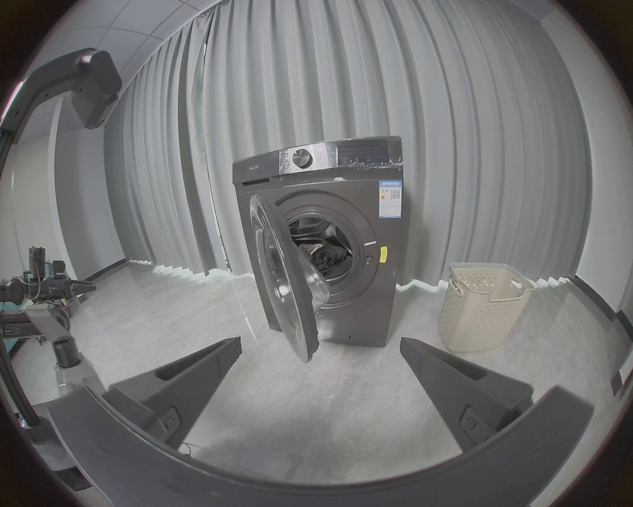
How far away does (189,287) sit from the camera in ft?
4.53

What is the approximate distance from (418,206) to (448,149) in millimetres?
390

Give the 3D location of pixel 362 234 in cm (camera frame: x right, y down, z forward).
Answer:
(14.4, -6.0, 53.6)

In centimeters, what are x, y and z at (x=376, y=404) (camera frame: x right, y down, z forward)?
(21.7, 54.4, 47.2)

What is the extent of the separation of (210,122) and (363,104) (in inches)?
43.91

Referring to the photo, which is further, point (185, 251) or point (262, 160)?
point (185, 251)

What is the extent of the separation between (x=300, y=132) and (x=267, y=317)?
3.565ft

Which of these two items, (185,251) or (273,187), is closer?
(273,187)

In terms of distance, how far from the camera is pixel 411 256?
1048 millimetres

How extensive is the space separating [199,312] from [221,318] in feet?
0.71

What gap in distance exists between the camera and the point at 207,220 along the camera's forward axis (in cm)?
132.4

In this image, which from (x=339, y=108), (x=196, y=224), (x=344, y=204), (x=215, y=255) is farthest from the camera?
(x=215, y=255)

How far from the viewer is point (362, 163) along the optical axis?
43.9 centimetres

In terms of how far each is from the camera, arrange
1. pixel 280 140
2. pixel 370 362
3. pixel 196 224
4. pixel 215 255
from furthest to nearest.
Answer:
pixel 215 255 > pixel 196 224 > pixel 280 140 > pixel 370 362

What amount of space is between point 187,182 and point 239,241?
0.67 m

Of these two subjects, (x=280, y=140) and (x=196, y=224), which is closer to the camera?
(x=280, y=140)

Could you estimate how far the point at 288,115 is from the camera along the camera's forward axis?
35.99 inches

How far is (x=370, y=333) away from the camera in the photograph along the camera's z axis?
67.6cm

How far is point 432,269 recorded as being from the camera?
103.9cm

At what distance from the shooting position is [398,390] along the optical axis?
0.50m

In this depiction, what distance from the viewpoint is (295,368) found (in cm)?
65.5

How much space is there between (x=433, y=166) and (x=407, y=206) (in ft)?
0.98

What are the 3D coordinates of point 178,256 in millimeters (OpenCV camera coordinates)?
(-1496, 36, 1546)
